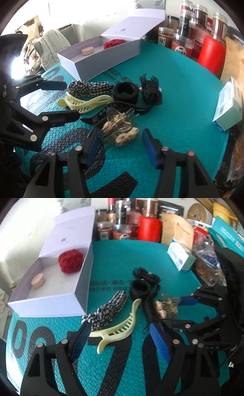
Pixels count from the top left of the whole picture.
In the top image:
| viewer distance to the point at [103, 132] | 11 centimeters. |
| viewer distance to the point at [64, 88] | 15 centimeters. |
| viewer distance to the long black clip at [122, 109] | 13 centimeters. |
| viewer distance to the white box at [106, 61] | 21 centimeters. |
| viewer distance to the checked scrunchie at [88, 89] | 16 centimeters. |
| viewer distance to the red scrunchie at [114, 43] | 24 centimeters. |
